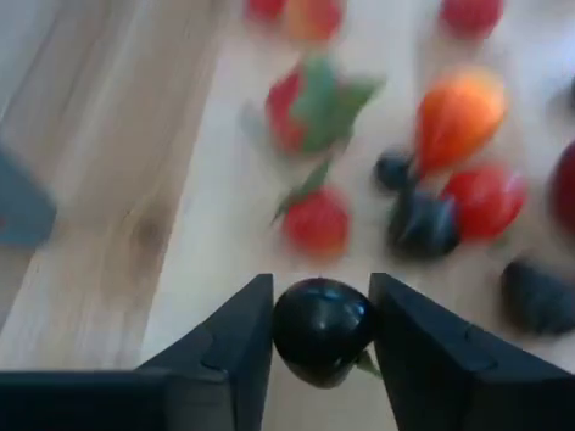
Is the red round fruit near x=487, y=188 narrow enough to fit between fingers that open to 1.5 cm? No.
When the red round fruit near x=487, y=188 is the comparison point, does the dark cherry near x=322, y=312 sit farther from the camera or closer to it? closer
Would a finger opening of 5 cm be wide enough for the dark cherry? Yes.
To bring the dark berry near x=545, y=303 to the dark cherry, should the robot move it toward the left or the right side of the image? left
Toward the dark cherry in the image: is the red round fruit near x=487, y=188 moved up or down? down
Considering only horizontal position, should the red round fruit near x=487, y=188 be moved right or left to be centred in the frame? left
To get the dark berry onto the red round fruit near x=487, y=188, is the required image direction down or up? up
